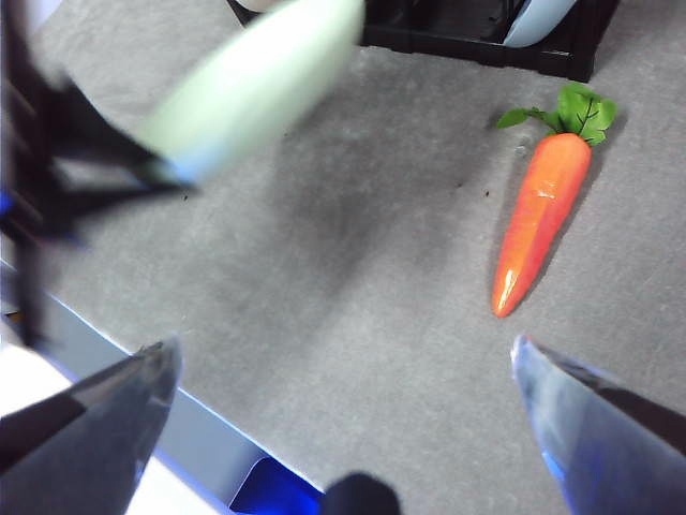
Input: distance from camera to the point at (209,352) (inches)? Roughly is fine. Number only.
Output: 16
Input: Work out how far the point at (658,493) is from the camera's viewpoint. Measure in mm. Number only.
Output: 82
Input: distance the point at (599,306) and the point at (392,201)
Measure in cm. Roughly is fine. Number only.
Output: 18
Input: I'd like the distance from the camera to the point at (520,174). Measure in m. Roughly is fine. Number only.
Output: 0.39
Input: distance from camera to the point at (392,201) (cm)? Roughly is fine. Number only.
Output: 41
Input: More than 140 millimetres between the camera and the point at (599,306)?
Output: yep
